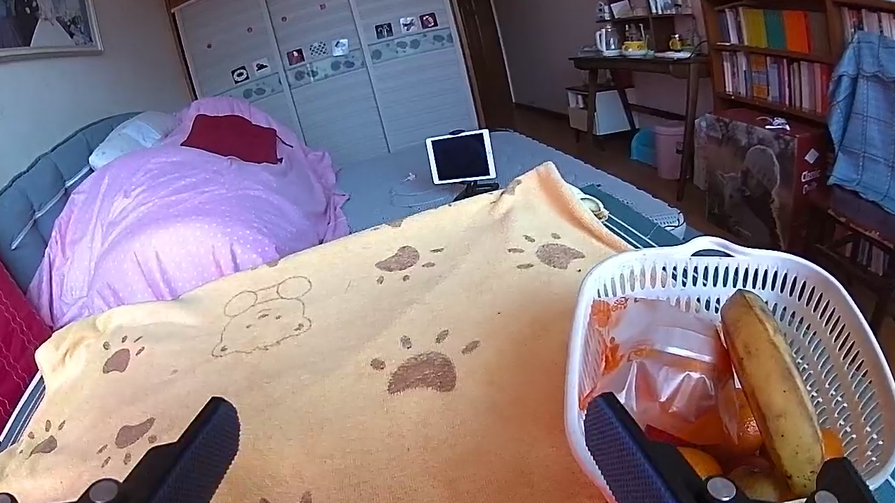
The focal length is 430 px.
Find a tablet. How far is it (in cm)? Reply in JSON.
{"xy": [461, 157], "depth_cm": 144.9}
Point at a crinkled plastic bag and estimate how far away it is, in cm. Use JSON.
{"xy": [661, 367], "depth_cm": 15.4}
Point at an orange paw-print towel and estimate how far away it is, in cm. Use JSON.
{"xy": [345, 373], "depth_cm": 29.9}
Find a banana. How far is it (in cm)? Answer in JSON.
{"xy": [765, 381], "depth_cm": 12.7}
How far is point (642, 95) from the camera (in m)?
2.66
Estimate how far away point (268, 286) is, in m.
0.44
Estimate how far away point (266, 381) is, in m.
0.31
